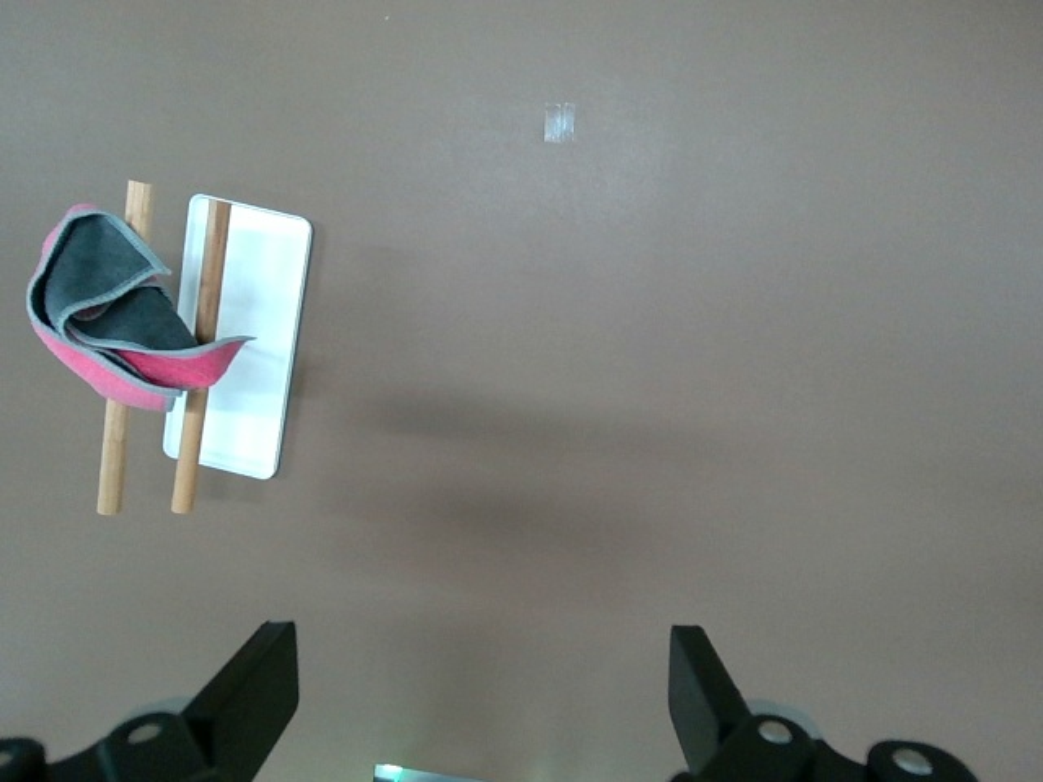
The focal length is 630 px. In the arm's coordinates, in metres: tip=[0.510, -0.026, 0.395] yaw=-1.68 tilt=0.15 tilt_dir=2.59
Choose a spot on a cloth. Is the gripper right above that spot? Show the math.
Cloth: pixel (103, 313)
Spot straight below the gripper: (544, 365)
Offset right in the image ≈ -0.278 m
Offset up in the image ≈ 0.065 m
Image right, in the arm's axes = (cos(yaw), sin(yaw)) = (cos(-1.68), sin(-1.68)) = (-0.109, -0.994)
Image up, in the arm's axes = (-sin(yaw), cos(yaw)) = (0.994, -0.109)
Move = offset right · image right + offset up · image up = -0.278 · (-0.109, -0.994) + 0.065 · (0.994, -0.109) = (0.095, 0.269) m
Goal = tip + move = (0.510, -0.026) + (0.095, 0.269) = (0.605, 0.243) m
Distance to move = √(0.095² + 0.269²) = 0.285 m
Lined up (within 0.02 m)? 0.285 ≥ 0.02, so no
